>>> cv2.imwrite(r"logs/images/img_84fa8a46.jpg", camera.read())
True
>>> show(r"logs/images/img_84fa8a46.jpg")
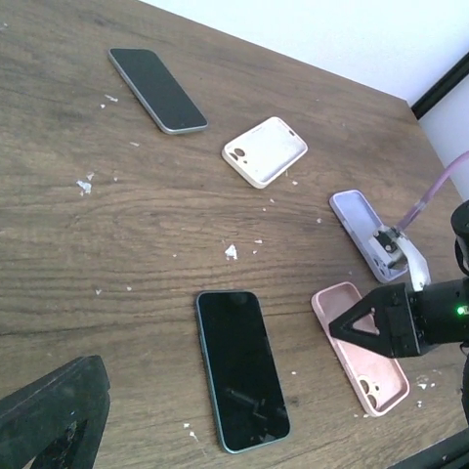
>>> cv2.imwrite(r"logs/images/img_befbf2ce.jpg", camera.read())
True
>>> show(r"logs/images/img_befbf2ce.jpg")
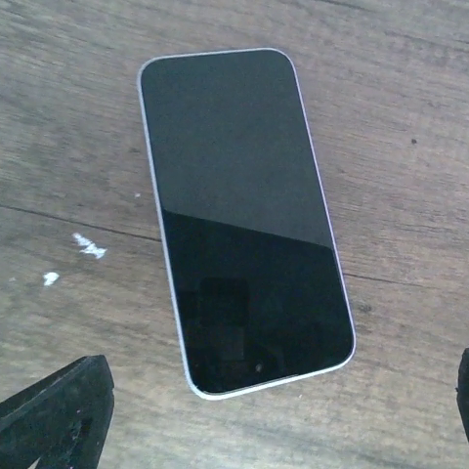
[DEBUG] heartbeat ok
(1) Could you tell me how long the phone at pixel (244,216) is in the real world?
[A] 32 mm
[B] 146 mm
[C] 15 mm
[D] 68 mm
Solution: [B] 146 mm
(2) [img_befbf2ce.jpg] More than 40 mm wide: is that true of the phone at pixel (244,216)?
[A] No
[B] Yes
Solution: [B] Yes
